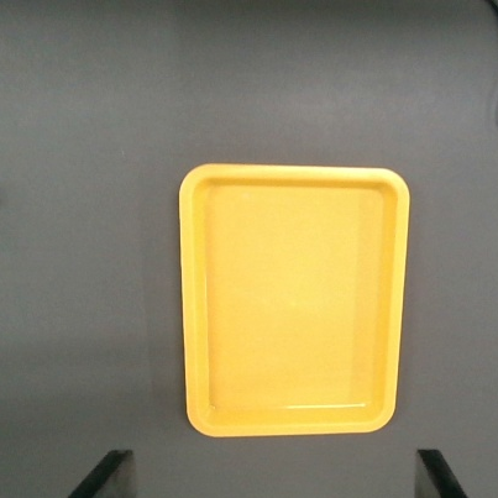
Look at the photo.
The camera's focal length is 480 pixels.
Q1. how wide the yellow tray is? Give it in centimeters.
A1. ~26.5 cm

